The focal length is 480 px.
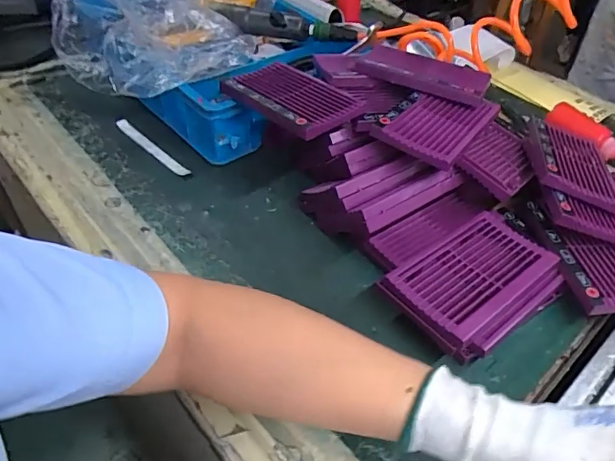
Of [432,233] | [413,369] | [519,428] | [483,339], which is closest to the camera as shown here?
[519,428]

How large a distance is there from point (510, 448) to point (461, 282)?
19.1cm

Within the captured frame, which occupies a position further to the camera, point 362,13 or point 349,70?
point 362,13

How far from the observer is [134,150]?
605mm

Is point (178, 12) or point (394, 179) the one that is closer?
point (394, 179)

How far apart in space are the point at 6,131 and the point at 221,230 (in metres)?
0.312

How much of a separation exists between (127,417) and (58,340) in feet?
3.093

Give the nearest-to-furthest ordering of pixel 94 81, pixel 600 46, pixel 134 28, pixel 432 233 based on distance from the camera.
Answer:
pixel 432 233 → pixel 94 81 → pixel 134 28 → pixel 600 46

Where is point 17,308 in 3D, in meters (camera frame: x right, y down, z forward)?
(-0.136, 0.036, 0.238)

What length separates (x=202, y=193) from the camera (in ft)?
1.812

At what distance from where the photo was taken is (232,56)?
0.636 meters

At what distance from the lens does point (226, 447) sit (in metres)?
0.361

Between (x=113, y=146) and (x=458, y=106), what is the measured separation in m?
0.416

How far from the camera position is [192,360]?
0.308 metres

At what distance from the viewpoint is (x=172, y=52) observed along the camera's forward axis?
59.5cm

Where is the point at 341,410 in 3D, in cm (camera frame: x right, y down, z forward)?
(2.0, 10.7, 28.9)

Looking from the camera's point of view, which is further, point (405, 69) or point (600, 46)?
point (600, 46)

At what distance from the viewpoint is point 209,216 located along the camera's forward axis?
1.745ft

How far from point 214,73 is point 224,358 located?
44.2cm

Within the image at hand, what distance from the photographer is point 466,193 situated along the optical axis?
0.545 meters

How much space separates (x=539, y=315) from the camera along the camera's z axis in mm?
449

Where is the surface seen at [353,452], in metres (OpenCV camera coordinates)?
(0.035, 0.166, 0.364)

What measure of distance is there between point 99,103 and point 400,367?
1.876 feet
